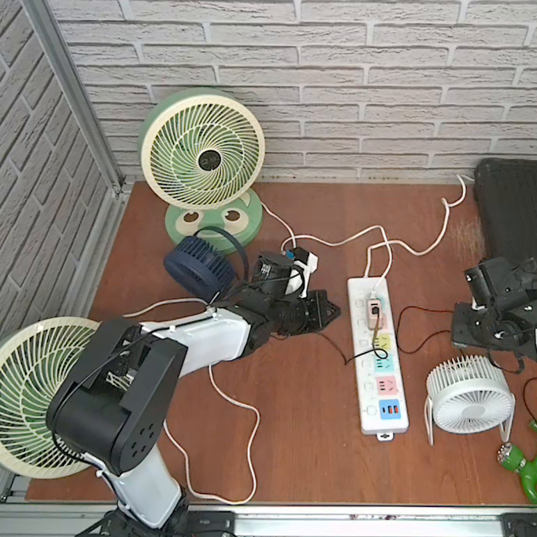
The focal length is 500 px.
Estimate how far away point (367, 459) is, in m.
0.834
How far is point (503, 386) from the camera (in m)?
0.800
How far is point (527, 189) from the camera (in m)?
1.126
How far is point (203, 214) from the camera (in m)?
1.114
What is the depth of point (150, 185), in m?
0.927
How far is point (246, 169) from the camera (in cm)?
99.6
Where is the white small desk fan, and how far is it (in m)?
(467, 395), 0.771 m
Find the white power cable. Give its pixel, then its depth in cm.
(219, 499), 78.0 cm
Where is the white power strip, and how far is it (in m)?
(382, 407), 0.857 m
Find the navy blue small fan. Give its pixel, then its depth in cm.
(197, 265), 92.4 cm
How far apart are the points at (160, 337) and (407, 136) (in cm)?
80.6
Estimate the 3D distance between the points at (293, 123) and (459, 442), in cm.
72.9
